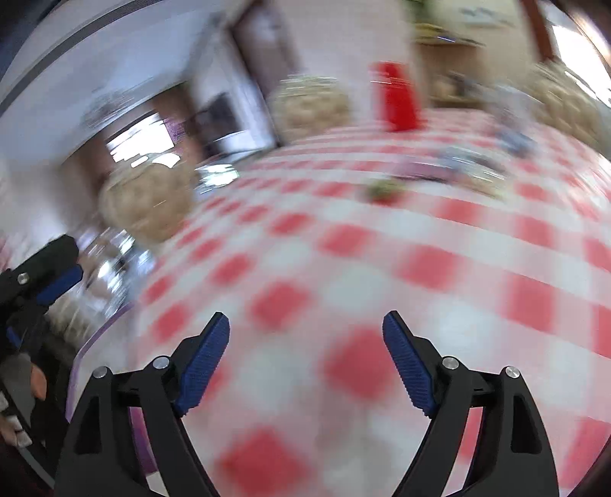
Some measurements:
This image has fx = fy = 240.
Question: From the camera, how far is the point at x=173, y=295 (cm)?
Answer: 33.1

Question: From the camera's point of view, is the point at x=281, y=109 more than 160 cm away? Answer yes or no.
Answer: no

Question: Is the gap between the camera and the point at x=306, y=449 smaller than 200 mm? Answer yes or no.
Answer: yes

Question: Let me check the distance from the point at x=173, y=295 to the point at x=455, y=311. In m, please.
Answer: 0.380

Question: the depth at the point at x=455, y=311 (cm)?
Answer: 16.9

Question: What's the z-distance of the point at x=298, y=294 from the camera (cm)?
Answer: 24.9

